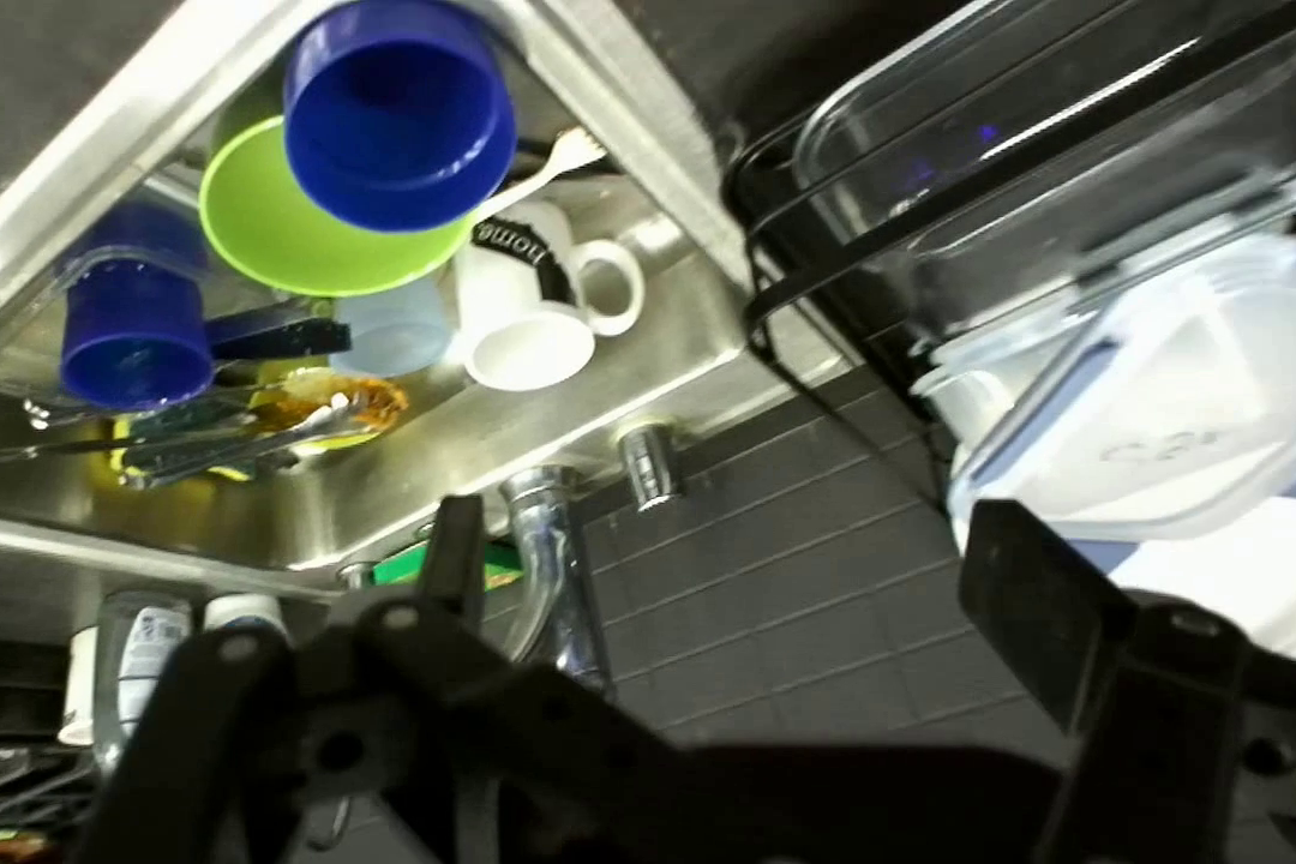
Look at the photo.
Input: From the camera's view, which side of the smaller blue cup at pixel (137,367) should I push, left or right, to slide it away from the white mug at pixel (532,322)?
Output: right
Input: Would the lens need a shorter focus distance for the white mug than for the tall blue cup at pixel (399,109)?
Output: no
Input: If the gripper traveled in a straight line from the camera to each object, which trip would be longer, the white mug or the tall blue cup at pixel (399,109)?
Output: the white mug
Input: Imagine showing someone this image flipped left-to-right; which object would they see farther right, the white mug or the smaller blue cup at pixel (137,367)?
Output: the smaller blue cup
Input: Reading the picture upward from its lower edge, which comes last, the tall blue cup at pixel (399,109) or the smaller blue cup at pixel (137,367)?
Output: the tall blue cup
